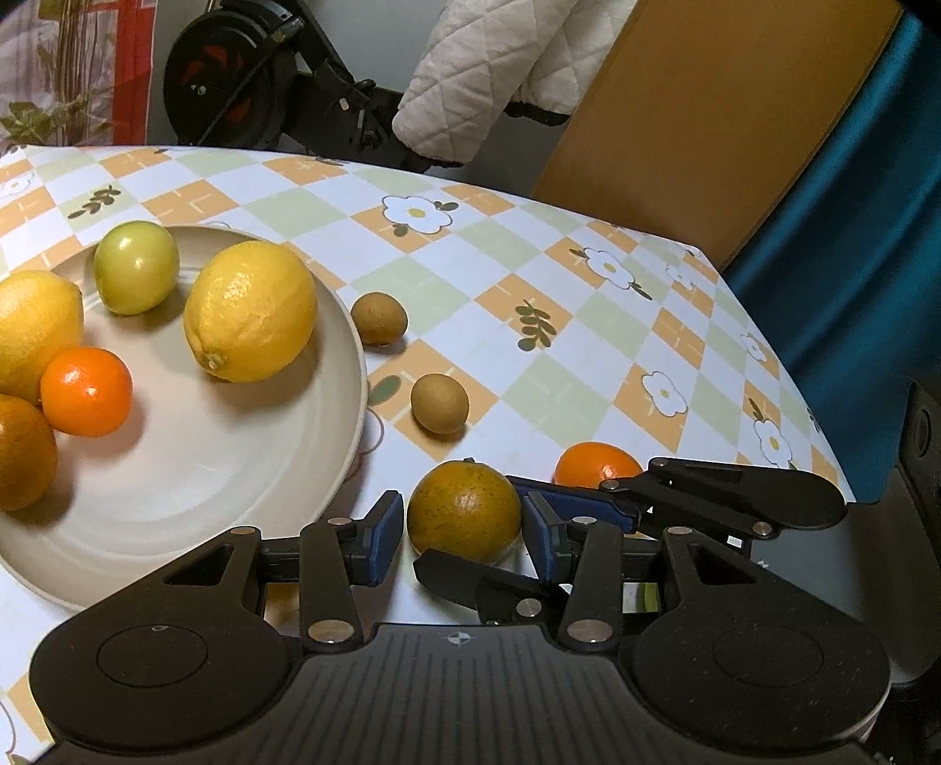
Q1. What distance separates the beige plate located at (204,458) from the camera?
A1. About 15.3 centimeters.

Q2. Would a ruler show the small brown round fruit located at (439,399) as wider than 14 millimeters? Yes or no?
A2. Yes.

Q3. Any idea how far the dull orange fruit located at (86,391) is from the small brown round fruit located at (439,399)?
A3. It's about 14.8 centimeters.

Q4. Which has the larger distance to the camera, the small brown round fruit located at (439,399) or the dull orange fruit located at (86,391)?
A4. The more distant is the small brown round fruit.

